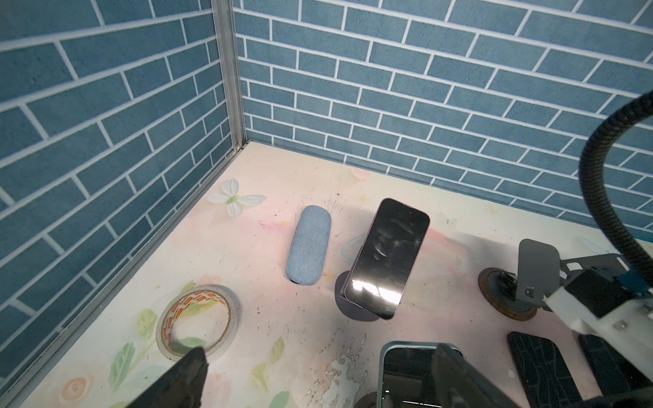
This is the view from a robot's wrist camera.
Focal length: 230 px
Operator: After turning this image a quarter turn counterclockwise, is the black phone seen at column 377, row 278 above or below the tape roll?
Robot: above
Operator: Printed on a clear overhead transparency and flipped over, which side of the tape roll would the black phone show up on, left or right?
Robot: left
